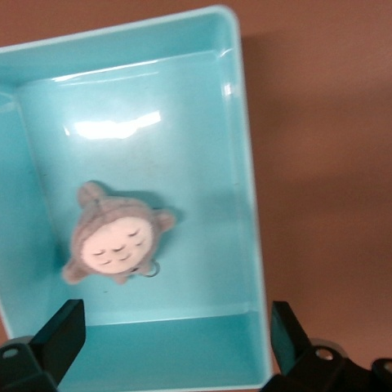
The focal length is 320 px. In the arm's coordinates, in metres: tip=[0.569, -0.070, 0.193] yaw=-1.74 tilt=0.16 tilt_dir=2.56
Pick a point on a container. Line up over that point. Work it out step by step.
Container: pixel (250, 204)
Spot straight below the gripper: (199, 214)
Offset right in the picture ≈ 0.047 m
Offset up in the picture ≈ 0.036 m
Picture right, in the arm's axes = (cos(yaw), sin(yaw)) = (cos(-1.74), sin(-1.74)) = (-0.168, -0.986)
Picture up, in the arm's axes = (-sin(yaw), cos(yaw)) = (0.986, -0.168)
Move = offset right * picture right + offset up * picture up = 0.047 * (-0.168, -0.986) + 0.036 * (0.986, -0.168) = (0.028, -0.052) m
Target = tip + move = (0.569, -0.070) + (0.028, -0.052) = (0.597, -0.122) m
Length of the move = sqrt(0.028^2 + (-0.052)^2) = 0.059 m
Lined up before the move (within 0.02 m)? 0.059 >= 0.02, so no
